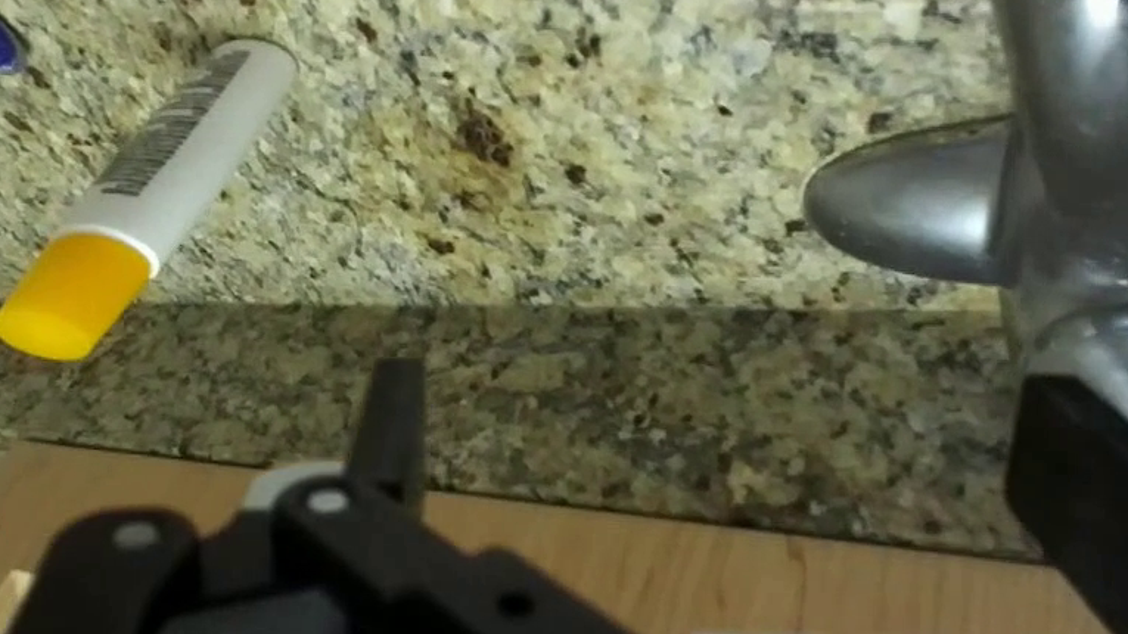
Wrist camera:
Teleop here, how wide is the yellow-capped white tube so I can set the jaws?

3.1 centimetres

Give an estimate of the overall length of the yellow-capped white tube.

11.7 centimetres

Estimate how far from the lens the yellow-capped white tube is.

29.9 centimetres

